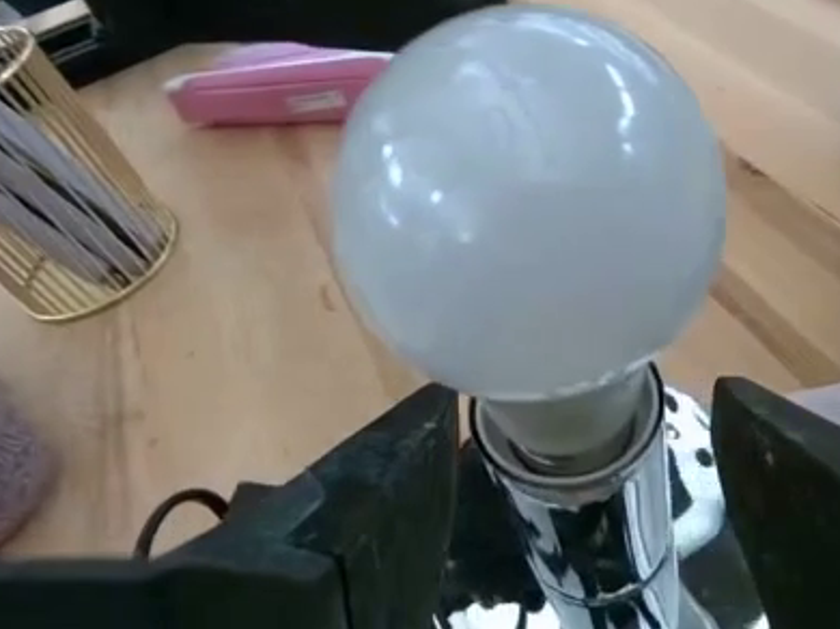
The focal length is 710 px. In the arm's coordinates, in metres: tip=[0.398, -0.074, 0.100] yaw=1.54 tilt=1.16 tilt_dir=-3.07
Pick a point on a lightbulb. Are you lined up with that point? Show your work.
Lightbulb: at (528, 194)
Spot straight below the gripper: (592, 423)
Error right in the image ≈ 0.001 m
Error up in the image ≈ -0.004 m
Image right, in the arm's axes = (cos(yaw), sin(yaw)) = (cos(1.54), sin(1.54)) = (0.031, 1.000)
Image up, in the arm's axes = (-sin(yaw), cos(yaw)) = (-1.000, 0.031)
Move = error right × image right + error up × image up = 0.001 × (0.031, 1.000) + (-0.004) × (-1.000, 0.031) = (0.004, 0.001) m
New position = tip + move = (0.398, -0.074) + (0.004, 0.001) = (0.402, -0.073) m
Distance to move = √(0.004² + 0.001²) = 0.004 m
Lined up (within 0.02 m)? 0.004 < 0.02, so yes
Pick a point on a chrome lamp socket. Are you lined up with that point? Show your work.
Chrome lamp socket: at (580, 528)
Spot straight below the gripper: (592, 423)
Error right in the image ≈ -0.006 m
Error up in the image ≈ -0.006 m
Image right, in the arm's axes = (cos(yaw), sin(yaw)) = (cos(1.54), sin(1.54)) = (0.031, 1.000)
Image up, in the arm's axes = (-sin(yaw), cos(yaw)) = (-1.000, 0.031)
Move = error right × image right + error up × image up = -0.006 × (0.031, 1.000) + (-0.006) × (-1.000, 0.031) = (0.006, -0.006) m
New position = tip + move = (0.398, -0.074) + (0.006, -0.006) = (0.404, -0.080) m
Distance to move = √(0.006² + (-0.006)²) = 0.008 m
Lined up (within 0.02 m)? 0.008 < 0.02, so yes
